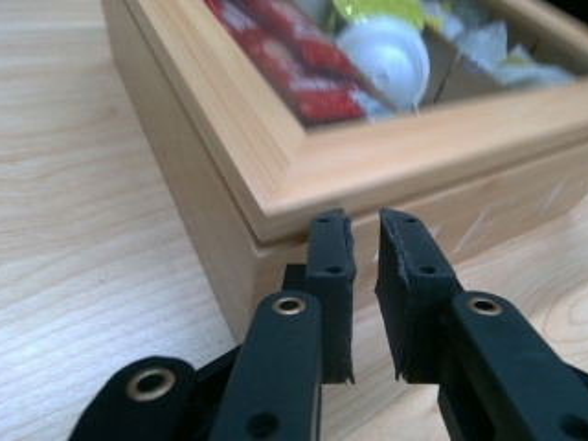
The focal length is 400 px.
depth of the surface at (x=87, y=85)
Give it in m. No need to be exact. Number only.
0.25

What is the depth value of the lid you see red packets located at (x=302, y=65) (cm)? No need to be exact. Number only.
16

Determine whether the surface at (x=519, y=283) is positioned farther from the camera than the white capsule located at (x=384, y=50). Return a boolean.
True

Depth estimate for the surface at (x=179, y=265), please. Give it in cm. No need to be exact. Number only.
18

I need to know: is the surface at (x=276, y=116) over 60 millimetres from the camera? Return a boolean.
True

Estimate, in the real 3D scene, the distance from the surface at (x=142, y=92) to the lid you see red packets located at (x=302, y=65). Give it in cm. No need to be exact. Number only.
9

